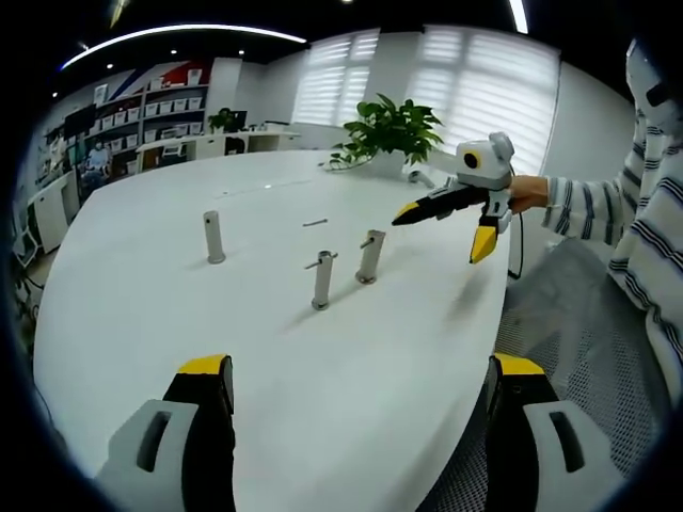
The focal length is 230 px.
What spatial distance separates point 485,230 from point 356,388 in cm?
20.3

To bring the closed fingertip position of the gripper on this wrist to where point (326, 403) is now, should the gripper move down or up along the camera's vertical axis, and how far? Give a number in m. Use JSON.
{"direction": "down", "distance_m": 0.051}

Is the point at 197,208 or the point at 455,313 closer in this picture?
the point at 455,313

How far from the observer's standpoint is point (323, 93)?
2944 millimetres

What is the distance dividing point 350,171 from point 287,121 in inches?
151.22

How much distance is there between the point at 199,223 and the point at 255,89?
18.516 ft

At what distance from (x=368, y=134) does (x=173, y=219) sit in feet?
2.423

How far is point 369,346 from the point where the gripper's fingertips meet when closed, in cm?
9.1

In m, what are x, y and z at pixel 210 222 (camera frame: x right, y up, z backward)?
(-0.171, 0.045, -0.221)

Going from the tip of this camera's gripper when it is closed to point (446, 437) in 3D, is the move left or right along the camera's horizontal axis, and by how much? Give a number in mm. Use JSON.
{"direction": "right", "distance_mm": 68}

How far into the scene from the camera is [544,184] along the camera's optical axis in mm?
241

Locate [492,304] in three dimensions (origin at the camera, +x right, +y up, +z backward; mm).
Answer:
(204, -66, -295)

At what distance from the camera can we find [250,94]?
372.5cm

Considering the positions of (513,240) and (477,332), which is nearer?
(477,332)

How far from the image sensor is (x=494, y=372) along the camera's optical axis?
8.4 centimetres

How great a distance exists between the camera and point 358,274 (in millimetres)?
285

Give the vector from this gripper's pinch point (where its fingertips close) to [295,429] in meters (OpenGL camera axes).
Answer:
(-0.048, -0.061, -0.008)

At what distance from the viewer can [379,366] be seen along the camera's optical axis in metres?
0.185

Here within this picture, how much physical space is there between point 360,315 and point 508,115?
2582 mm

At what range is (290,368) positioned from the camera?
166 millimetres

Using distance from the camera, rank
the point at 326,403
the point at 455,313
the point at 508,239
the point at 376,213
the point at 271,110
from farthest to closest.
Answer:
the point at 271,110, the point at 508,239, the point at 376,213, the point at 455,313, the point at 326,403

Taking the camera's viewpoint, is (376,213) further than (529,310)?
Yes

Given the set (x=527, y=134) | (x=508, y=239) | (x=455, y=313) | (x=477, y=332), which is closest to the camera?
(x=477, y=332)

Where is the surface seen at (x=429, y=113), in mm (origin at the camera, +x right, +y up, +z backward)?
(287, 587, -731)

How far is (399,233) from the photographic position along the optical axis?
0.435m

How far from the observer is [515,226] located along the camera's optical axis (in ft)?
6.225

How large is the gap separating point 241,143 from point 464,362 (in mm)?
4231
